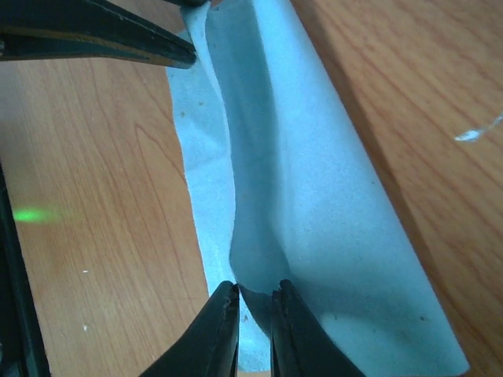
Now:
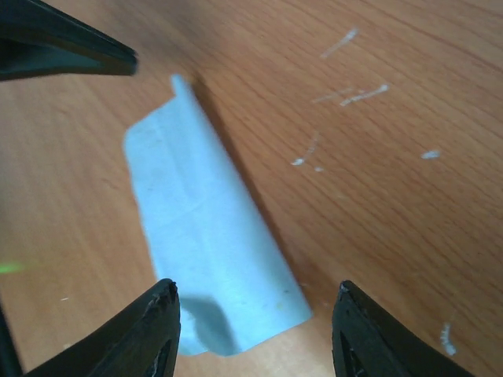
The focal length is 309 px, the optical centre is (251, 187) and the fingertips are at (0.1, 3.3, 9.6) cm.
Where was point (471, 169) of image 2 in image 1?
out of view
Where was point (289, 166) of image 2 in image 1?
[448, 143]
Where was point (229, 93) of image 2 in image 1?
[343, 1]
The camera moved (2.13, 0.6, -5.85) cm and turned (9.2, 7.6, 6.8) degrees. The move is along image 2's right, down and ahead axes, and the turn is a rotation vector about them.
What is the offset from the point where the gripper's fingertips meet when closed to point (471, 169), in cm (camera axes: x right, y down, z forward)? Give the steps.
Same point in image 1: out of view, so can't triangulate
Estimated depth ≈ 11.4 cm
Right of the camera ≈ 8.3 cm
Down from the camera ≈ -0.7 cm
From the fingertips = (right, down, depth) − fingertips = (8.3, -0.7, 11.4) − (0.1, 3.3, 9.6) = (8.2, -4.0, 1.8) cm
Between the fingers? no
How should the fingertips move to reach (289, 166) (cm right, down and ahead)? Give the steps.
Same point in image 1: (448, 143)
Lens distortion: small
Without the rotation = (448, 143) rotated by (-9.2, -7.6, -6.8) degrees = (389, 175)
Disparity in x = 389 − 289 = 100 px
Pixels from centre = 389 − 251 = 138 px
Depth = (focal length × move right − pixels from centre × move ahead) ÷ disparity = (309 × 2.13 − 138 × (-5.85)) ÷ 100 = (658.17 − (-807.3)) ÷ 100 = 1465.47 ÷ 100 = 14.7 cm
Right of the camera = (x − centre x) × depth ÷ focal length = (289 − 251) × 14.7 ÷ 309 = 1.8 cm
Down from the camera = (y − centre y) × depth ÷ focal length = (166 − 187) × 14.7 ÷ 309 = -1.0 cm
From the fingertips = (right, down, depth) − fingertips = (1.8, -1.0, 14.7) − (0.1, 3.3, 9.6) = (1.7, -4.3, 5.1) cm
Between the fingers? no
